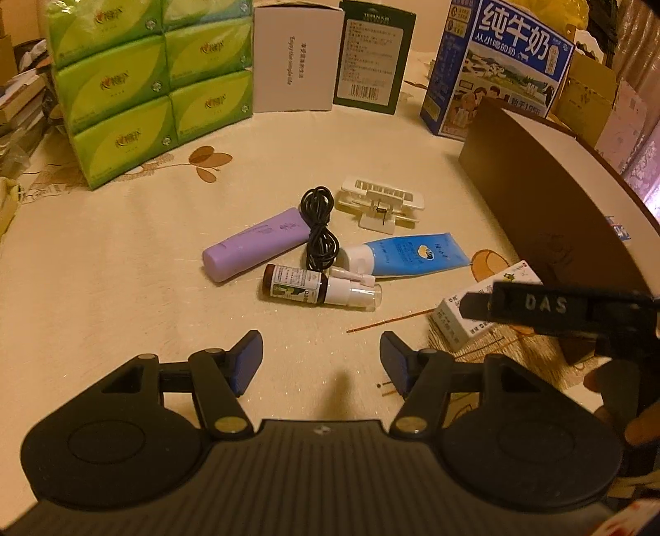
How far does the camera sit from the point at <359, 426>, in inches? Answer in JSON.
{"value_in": 2.4}
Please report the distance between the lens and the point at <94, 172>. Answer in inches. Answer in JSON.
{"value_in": 11.3}
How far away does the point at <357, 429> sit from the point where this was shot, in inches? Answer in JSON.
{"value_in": 2.3}
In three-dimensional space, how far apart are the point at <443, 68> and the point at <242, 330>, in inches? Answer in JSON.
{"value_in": 20.0}
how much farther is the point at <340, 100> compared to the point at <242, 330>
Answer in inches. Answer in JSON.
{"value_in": 11.2}
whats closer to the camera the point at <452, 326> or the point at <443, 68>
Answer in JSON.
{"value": "point at <452, 326>"}
